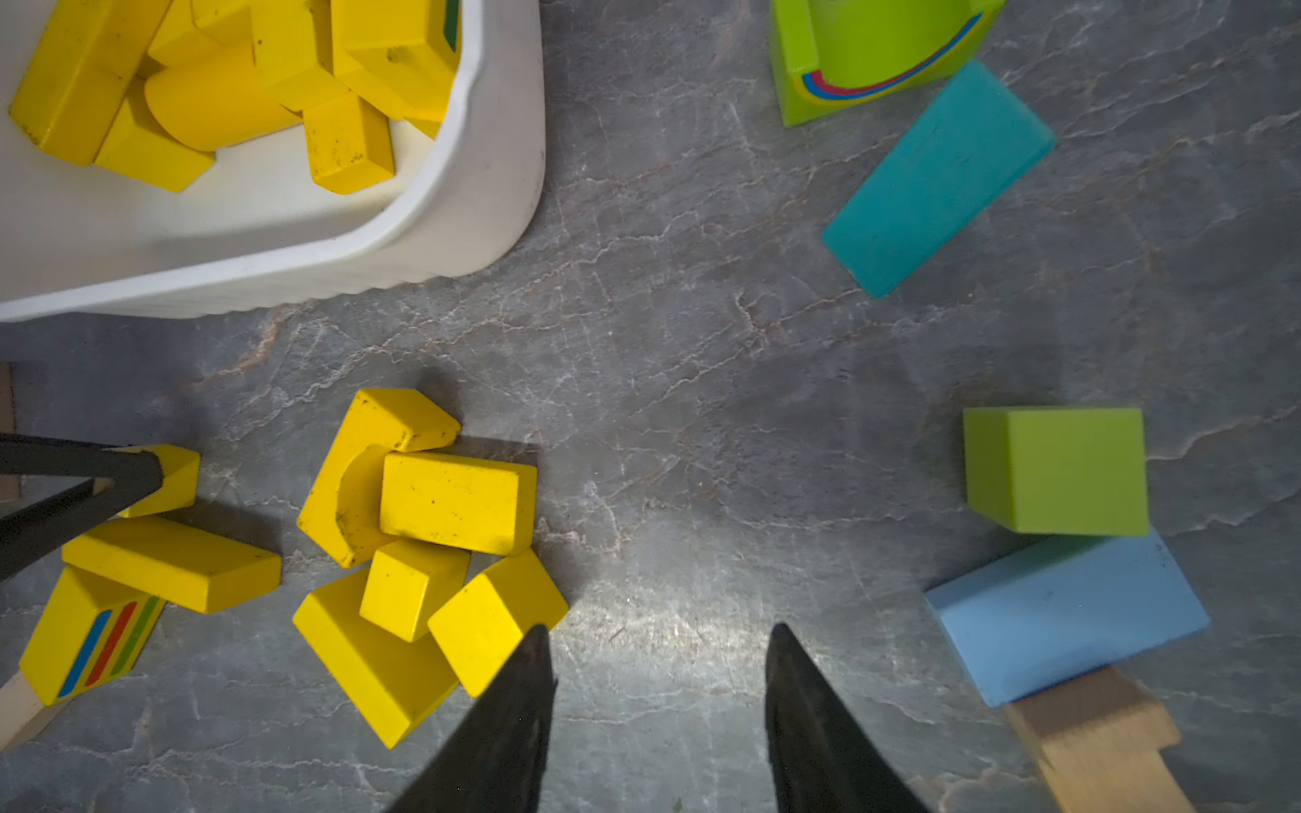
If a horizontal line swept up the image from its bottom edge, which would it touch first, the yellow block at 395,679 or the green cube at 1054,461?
the yellow block
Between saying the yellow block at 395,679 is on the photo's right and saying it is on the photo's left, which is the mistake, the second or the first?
the first
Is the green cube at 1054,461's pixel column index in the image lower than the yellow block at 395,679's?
no
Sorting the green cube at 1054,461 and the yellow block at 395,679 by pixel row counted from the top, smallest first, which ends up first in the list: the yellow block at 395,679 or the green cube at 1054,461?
the green cube
